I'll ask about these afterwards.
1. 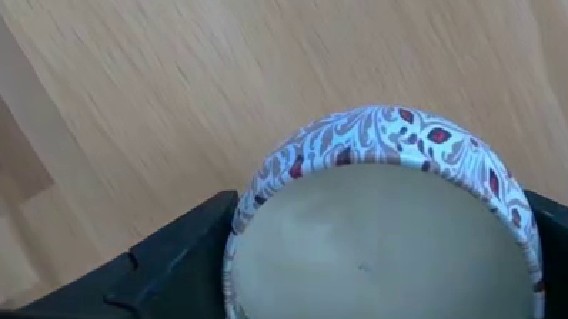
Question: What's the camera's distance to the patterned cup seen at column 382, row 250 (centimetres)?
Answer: 8.6cm

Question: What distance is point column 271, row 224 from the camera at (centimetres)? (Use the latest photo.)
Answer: 8.7cm

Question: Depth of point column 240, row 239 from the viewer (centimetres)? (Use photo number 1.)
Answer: 8.8cm

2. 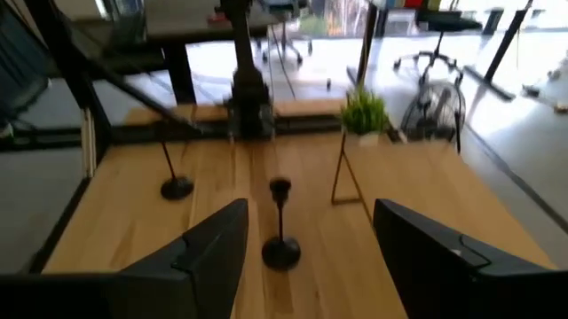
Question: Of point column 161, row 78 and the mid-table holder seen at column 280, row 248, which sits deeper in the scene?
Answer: point column 161, row 78

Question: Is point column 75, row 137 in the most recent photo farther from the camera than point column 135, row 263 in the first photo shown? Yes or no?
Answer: yes

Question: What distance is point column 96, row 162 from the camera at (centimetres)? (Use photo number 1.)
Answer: 14.9cm

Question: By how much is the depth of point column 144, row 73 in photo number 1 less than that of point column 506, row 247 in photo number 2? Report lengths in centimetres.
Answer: 21.5cm

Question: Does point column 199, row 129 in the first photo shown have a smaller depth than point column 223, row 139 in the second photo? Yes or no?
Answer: yes

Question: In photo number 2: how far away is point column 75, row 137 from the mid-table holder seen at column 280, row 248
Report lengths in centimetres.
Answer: 61.5cm

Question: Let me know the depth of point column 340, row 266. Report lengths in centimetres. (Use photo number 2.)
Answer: 49.2cm

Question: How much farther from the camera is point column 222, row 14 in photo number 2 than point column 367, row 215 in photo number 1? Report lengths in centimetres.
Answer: 101.7cm

